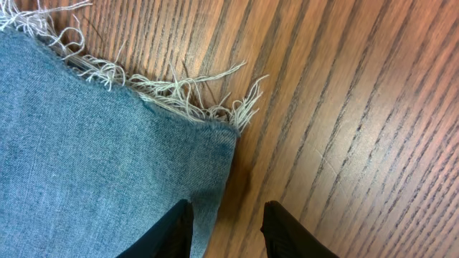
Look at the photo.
Which vertical direction in the frame moves the gripper toward the frayed hem near (171, 94)? Answer: up
From the gripper's fingertips, is the denim near (105, 158) farther than 6 inches away in a straight line? True or false? Answer: false
Along the horizontal axis, is the end effector left of the frayed hem near (171, 94)? True or false? Answer: false
